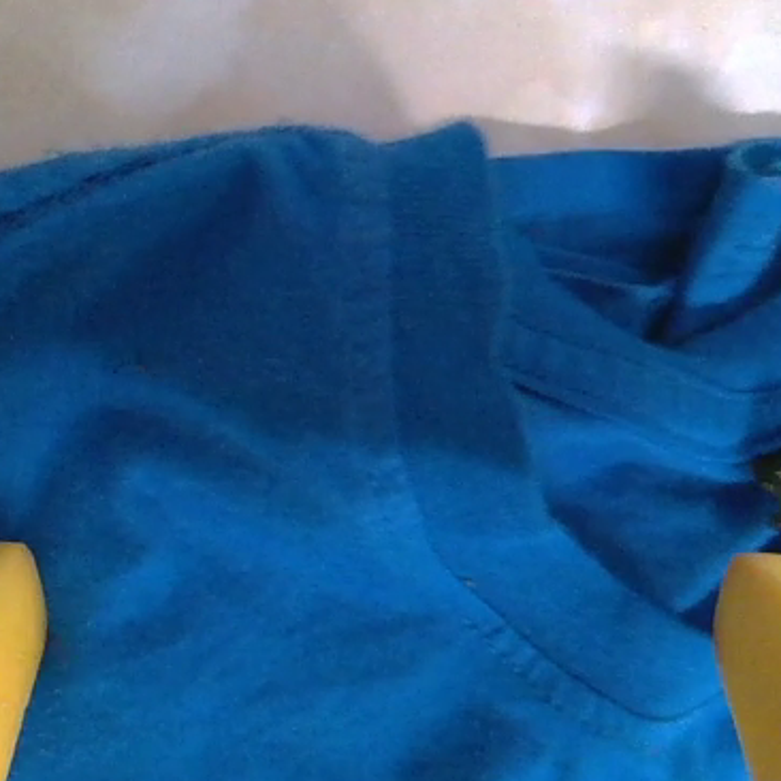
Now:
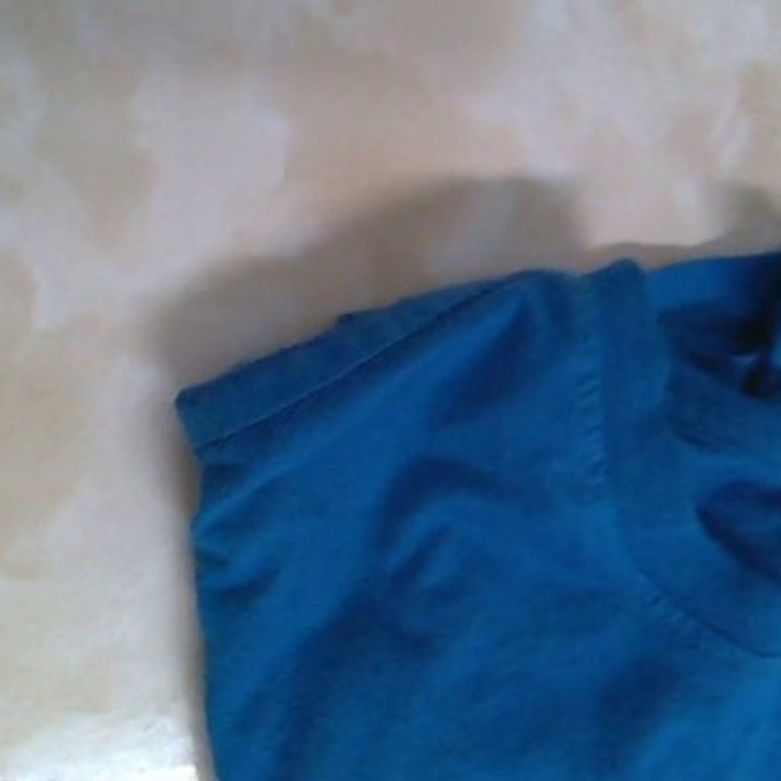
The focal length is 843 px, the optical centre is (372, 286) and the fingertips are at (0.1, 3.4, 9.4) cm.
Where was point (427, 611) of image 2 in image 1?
[119, 660]
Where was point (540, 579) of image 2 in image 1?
[309, 599]
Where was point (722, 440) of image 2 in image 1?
[602, 404]
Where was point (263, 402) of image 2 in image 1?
out of view
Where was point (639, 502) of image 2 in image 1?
[463, 488]
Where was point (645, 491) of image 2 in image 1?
[473, 473]
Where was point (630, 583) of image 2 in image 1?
[454, 606]
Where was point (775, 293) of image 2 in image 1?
[699, 204]
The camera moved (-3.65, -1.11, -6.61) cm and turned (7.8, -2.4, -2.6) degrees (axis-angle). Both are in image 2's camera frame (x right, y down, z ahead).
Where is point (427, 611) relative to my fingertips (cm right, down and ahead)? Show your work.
Match in image 1: (119, 660)
Lens distortion: small
With the camera's turn undone = (119, 660) rotated by (-7.8, 2.4, 2.6) degrees = (120, 789)
Shift in x = 120 - 427 = -307 px
Pixels from centre = 120 - 372 = -252 px
Depth = (focal length * move right - pixels from centre * move ahead) / shift = (843 * (-3.65) - (-252) * (-6.61)) / (-307) = (-3076.95 - 1665.72) / (-307) = -4742.67 / (-307) = 15.4 cm
Right of the camera = (x - centre x) * depth / focal length = (427 - 372) * 15.4 / 843 = 1.0 cm
Down from the camera = (y - centre y) * depth / focal length = (611 - 286) * 15.4 / 843 = 5.9 cm
From the fingertips = (right, down, depth) - fingertips = (1.0, 5.9, 15.4) - (0.1, 3.4, 9.4) = (0.9, 2.5, 6.0) cm
Would the fingertips close on that exact spot? no
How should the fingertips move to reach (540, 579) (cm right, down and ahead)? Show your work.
Match in image 1: (309, 599)
Lens distortion: small
With the camera's turn undone = (309, 599) rotated by (-7.8, 2.4, 2.6) degrees = (324, 734)
Shift in x = 324 - 540 = -216 px
Pixels from centre = 324 - 372 = -48 px
Depth = (focal length * move right - pixels from centre * move ahead) / shift = (843 * (-3.65) - (-48) * (-6.61)) / (-216) = (-3076.95 - 317.28) / (-216) = -3394.23 / (-216) = 15.7 cm
Right of the camera = (x - centre x) * depth / focal length = (540 - 372) * 15.7 / 843 = 3.1 cm
Down from the camera = (y - centre y) * depth / focal length = (579 - 286) * 15.7 / 843 = 5.5 cm
From the fingertips = (right, down, depth) - fingertips = (3.1, 5.5, 15.7) - (0.1, 3.4, 9.4) = (3.0, 2.1, 6.3) cm
Would the fingertips close on that exact spot? no
